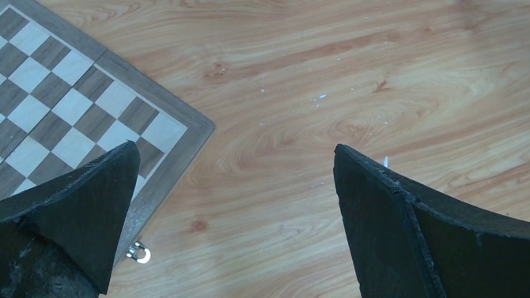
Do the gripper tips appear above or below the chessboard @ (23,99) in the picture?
Below
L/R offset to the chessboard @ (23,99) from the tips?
21.3cm left
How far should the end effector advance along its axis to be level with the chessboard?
About 14.1cm
